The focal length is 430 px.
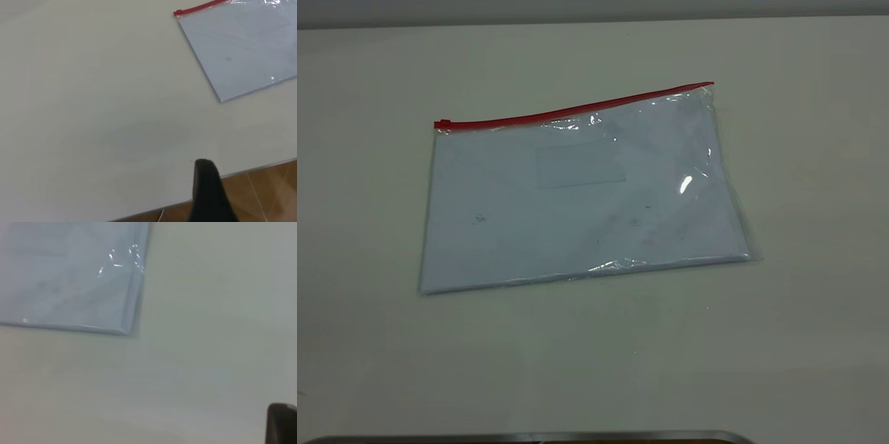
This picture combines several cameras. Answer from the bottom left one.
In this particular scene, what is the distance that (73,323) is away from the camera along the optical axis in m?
0.55

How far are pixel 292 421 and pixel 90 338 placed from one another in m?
0.45

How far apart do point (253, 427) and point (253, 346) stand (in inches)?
3.95

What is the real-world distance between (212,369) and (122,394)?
0.11 m

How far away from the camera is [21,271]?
1.946 ft

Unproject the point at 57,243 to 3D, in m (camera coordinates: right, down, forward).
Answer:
(-0.127, -0.126, 0.615)

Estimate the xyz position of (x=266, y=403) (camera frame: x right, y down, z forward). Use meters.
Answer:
(0.133, 0.080, 0.490)

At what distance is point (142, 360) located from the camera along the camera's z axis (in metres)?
0.52

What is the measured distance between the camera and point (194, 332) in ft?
1.76

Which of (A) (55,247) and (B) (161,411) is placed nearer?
(B) (161,411)

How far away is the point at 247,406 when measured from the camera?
489mm

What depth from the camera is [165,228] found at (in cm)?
62.2

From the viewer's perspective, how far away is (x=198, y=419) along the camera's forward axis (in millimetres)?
485

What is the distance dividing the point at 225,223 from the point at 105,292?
0.20 meters

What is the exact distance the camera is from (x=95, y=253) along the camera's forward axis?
60.4 cm

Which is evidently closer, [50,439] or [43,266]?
[50,439]

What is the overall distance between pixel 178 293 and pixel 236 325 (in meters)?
0.09

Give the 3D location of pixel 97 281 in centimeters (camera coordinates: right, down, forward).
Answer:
(-6.7, -6.9, 57.9)

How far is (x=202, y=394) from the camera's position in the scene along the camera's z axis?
499 mm

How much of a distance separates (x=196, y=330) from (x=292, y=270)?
160 millimetres
